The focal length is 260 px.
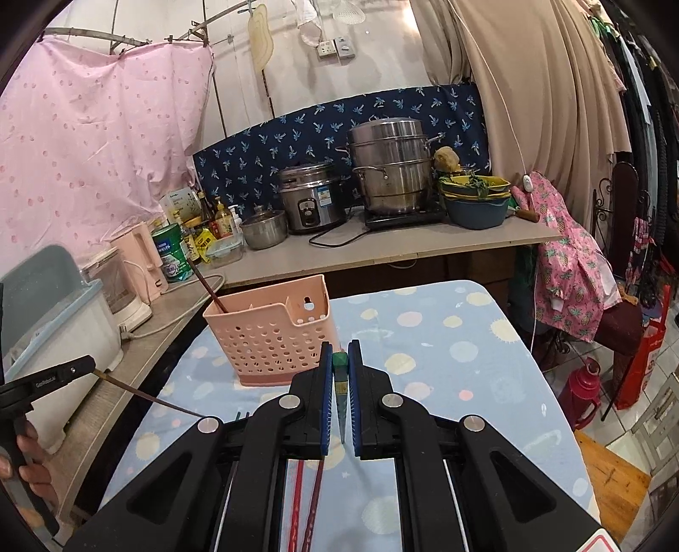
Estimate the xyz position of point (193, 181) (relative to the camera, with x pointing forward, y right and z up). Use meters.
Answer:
(1.173, -0.793, 0.555)

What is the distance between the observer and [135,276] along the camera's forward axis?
0.624 metres

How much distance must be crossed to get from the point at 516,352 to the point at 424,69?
1.329 meters

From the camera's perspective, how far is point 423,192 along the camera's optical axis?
2.702ft

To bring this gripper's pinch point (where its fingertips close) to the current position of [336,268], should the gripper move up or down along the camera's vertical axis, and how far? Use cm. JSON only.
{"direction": "up", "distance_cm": 8.1}

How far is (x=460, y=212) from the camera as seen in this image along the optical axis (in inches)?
28.98

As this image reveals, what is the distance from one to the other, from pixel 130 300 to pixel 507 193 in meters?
1.164

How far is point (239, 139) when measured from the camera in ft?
3.496

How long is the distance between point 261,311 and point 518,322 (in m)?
1.028

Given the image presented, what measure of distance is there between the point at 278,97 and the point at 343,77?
337 millimetres

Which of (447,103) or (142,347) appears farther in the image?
(447,103)

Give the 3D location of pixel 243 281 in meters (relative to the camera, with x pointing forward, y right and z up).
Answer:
(0.739, -0.288, 0.012)

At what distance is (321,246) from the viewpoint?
2.809 feet

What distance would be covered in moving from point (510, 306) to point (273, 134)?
129.5cm

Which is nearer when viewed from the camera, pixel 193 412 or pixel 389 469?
pixel 389 469

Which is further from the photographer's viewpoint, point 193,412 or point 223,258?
point 223,258

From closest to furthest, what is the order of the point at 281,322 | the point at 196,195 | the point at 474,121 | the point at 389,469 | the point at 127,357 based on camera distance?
the point at 389,469, the point at 281,322, the point at 127,357, the point at 474,121, the point at 196,195

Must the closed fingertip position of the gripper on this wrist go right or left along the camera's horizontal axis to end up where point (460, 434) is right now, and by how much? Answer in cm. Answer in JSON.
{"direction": "right", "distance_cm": 3.2}

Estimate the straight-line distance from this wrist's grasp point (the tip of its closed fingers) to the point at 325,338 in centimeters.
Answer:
24.4

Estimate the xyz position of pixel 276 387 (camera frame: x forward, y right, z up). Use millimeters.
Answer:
(390, -103, -164)

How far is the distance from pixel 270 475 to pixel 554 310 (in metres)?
1.036

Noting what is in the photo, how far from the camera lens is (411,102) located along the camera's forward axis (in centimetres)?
93.7

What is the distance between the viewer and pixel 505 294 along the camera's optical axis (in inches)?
33.34

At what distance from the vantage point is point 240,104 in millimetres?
1063

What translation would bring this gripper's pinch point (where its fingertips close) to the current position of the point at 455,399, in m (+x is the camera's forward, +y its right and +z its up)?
(0.170, 0.148, -0.113)

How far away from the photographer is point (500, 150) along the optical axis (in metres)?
0.866

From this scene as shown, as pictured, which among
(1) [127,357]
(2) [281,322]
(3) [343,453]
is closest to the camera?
(3) [343,453]
